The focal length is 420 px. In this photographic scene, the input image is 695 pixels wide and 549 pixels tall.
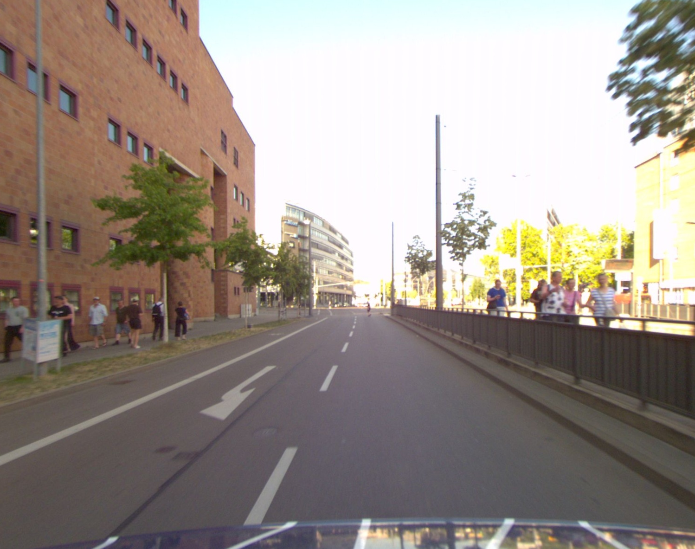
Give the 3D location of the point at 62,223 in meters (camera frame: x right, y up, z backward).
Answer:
(-8.88, 1.53, -13.84)

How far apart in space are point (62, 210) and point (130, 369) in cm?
625

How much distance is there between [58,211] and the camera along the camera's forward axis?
45.1ft

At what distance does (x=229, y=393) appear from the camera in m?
8.22

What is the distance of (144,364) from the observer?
12031 mm

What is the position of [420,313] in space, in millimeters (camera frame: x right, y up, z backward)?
(3979, -2110, -22544)

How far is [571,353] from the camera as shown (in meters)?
5.68

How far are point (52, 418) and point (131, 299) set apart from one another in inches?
464

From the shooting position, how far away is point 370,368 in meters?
10.2

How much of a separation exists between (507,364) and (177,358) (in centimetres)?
992

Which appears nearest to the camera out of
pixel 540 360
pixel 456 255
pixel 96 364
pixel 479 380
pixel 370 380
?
pixel 540 360

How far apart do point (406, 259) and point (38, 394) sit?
74.2 feet

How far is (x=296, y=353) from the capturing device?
46.2ft

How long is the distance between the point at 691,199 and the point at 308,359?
51.8 meters

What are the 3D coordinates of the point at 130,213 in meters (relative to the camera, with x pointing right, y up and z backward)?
(-6.66, 1.84, -13.56)

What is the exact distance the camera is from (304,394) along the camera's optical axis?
774 centimetres

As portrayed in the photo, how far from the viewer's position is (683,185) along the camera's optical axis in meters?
46.5

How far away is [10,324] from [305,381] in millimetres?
8069

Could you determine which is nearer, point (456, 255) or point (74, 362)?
point (74, 362)

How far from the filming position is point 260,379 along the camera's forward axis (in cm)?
952

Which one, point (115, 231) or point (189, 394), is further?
point (115, 231)

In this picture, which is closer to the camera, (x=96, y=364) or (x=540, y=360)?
(x=540, y=360)

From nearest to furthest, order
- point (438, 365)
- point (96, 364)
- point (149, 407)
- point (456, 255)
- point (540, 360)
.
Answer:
point (540, 360) < point (149, 407) < point (438, 365) < point (96, 364) < point (456, 255)
